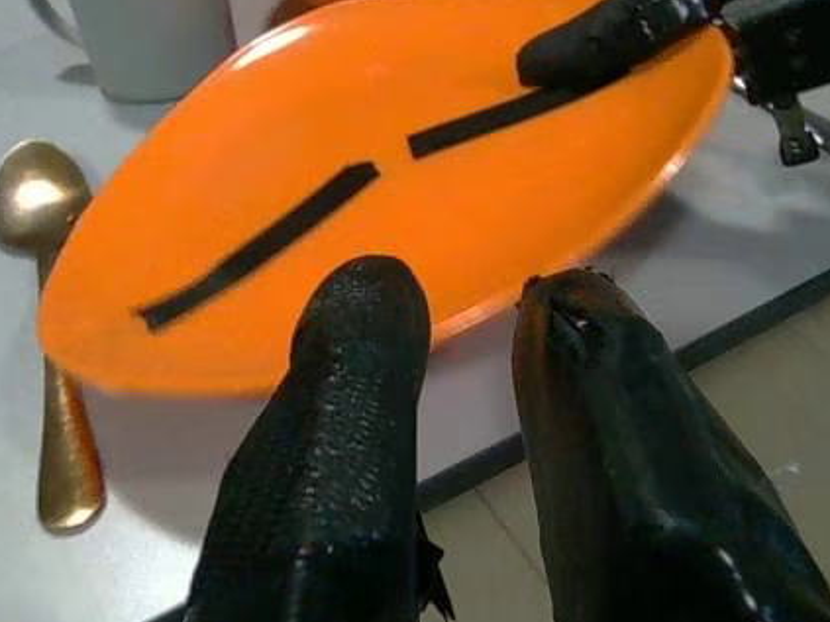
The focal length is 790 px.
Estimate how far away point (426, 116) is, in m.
0.32
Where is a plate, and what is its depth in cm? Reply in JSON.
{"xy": [314, 104], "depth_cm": 34.0}
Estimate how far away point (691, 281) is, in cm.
28.0
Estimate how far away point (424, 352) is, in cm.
8.4
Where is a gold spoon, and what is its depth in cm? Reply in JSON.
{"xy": [36, 199], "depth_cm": 31.0}
